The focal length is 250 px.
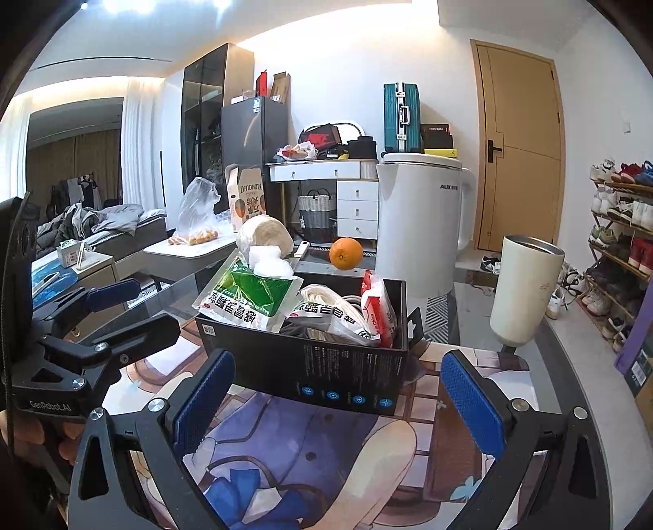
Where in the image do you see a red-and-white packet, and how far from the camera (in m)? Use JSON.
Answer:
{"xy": [377, 305], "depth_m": 0.200}

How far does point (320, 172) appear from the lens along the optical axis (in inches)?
75.03

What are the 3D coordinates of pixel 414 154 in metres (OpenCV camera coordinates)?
(0.107, -0.182, 0.311)

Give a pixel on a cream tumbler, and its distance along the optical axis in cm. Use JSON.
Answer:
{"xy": [526, 293], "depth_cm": 22.3}

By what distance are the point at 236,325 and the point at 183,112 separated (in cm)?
333.3

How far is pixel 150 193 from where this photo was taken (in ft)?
8.576

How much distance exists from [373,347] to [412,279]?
0.809 feet

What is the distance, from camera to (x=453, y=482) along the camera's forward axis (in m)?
0.121

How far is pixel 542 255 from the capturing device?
195 mm

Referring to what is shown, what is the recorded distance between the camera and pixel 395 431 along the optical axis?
6.71 inches

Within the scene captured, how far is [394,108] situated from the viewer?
1520 millimetres

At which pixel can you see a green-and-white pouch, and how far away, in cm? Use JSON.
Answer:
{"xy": [249, 299], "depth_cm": 20.4}

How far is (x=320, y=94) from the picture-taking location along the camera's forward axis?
1.986 m

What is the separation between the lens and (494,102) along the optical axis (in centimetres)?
148.1

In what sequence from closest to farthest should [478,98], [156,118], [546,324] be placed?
[546,324] < [478,98] < [156,118]

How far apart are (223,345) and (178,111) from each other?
340.3 centimetres

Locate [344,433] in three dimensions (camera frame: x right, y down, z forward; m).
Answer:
(0.004, 0.118, 0.172)

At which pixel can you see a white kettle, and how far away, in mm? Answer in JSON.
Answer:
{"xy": [420, 228], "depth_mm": 349}

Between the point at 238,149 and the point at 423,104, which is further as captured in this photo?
the point at 238,149

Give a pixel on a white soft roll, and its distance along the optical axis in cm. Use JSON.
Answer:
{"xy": [265, 261], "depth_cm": 25.5}

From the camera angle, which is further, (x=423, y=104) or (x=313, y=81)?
(x=313, y=81)

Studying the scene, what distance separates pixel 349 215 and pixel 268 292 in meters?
1.879

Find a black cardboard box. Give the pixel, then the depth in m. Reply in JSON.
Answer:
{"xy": [343, 371], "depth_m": 0.173}
